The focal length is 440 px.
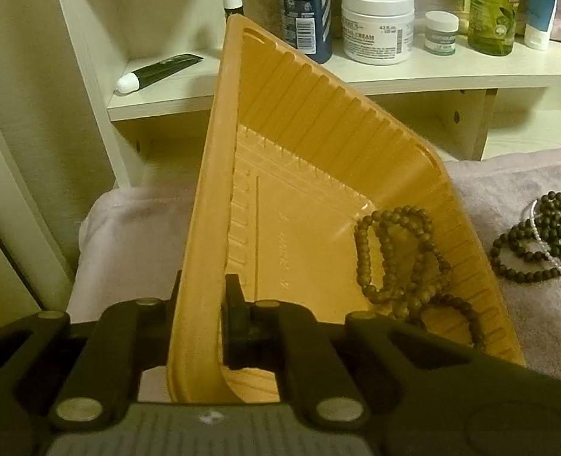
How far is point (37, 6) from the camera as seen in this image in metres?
0.33

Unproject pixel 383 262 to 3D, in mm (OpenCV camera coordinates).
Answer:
(73, 25, 308)

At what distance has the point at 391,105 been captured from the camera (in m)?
0.43

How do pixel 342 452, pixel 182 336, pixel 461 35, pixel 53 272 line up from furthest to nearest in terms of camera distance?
1. pixel 53 272
2. pixel 461 35
3. pixel 182 336
4. pixel 342 452

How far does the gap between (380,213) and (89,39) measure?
0.840 feet

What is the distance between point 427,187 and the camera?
1.091ft

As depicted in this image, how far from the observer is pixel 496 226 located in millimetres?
331

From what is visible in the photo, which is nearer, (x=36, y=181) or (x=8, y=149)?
(x=8, y=149)

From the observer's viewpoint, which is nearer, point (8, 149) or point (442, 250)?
point (442, 250)

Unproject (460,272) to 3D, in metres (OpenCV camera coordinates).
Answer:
(0.119, 0.031, 0.275)

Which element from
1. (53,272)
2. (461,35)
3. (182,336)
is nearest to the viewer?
(182,336)

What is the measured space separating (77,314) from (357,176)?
237 mm

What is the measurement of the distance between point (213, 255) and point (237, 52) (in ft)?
0.47

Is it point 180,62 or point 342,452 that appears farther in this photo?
point 180,62

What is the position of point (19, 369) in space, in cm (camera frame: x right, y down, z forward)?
(-4.4, 2.6, 6.4)

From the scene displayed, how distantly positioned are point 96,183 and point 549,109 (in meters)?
0.57

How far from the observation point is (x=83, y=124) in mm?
433

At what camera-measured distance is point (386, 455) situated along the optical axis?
0.179 ft

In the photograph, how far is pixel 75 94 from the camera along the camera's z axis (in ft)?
1.32

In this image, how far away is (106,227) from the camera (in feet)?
1.17

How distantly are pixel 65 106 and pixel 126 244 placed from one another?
0.608 feet

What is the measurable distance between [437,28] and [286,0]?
0.439 feet

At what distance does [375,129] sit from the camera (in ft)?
1.06
